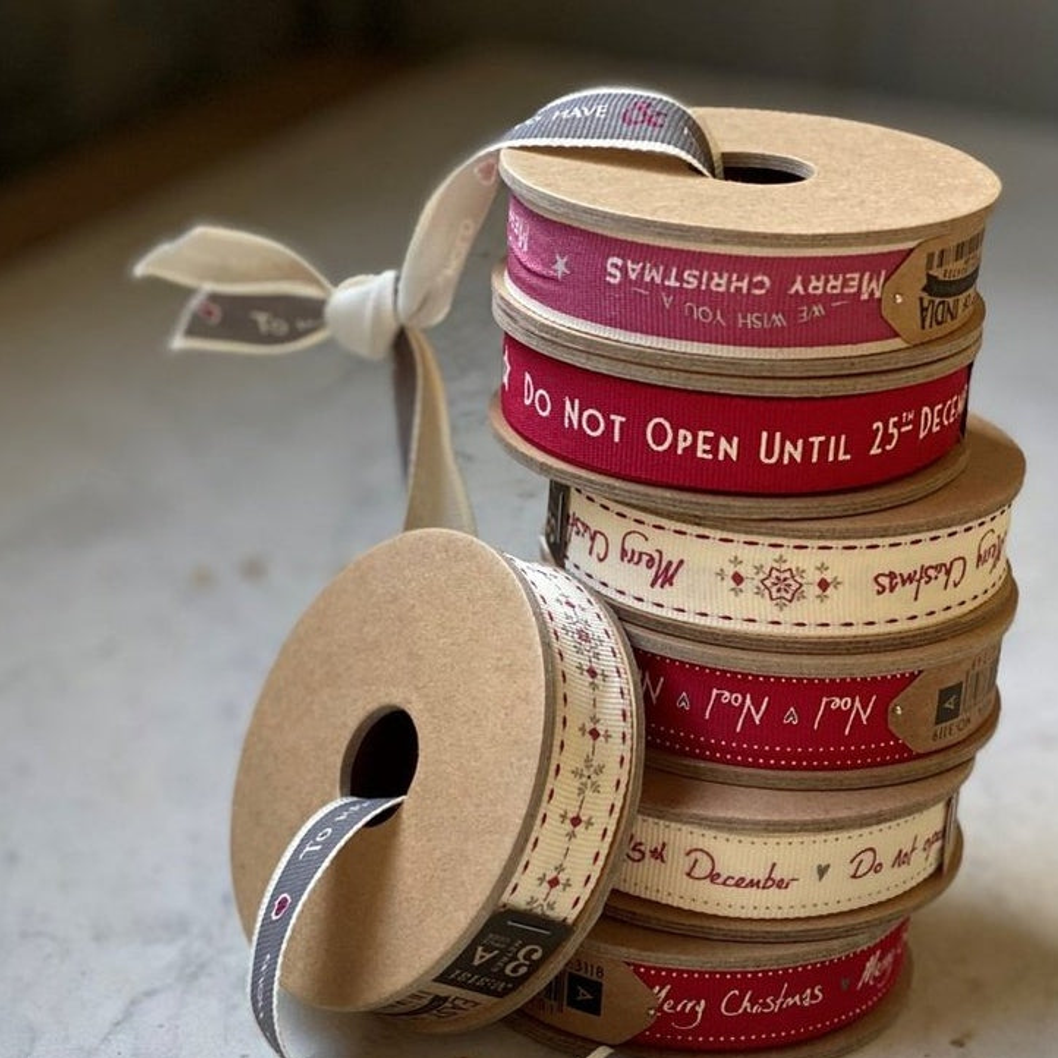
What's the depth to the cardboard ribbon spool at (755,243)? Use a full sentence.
The depth at the cardboard ribbon spool at (755,243) is 40.8 centimeters.

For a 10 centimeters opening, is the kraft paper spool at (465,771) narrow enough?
yes

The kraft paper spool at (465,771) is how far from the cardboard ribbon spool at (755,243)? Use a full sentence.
The straight-line distance between the cardboard ribbon spool at (755,243) and the kraft paper spool at (465,771) is 8.3 centimeters.

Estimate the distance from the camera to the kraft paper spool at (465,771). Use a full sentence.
From the viewpoint of this photo, the kraft paper spool at (465,771) is 43.5 centimeters away.

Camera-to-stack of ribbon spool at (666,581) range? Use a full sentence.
The distance between the lens and the stack of ribbon spool at (666,581) is 43.5 centimeters.

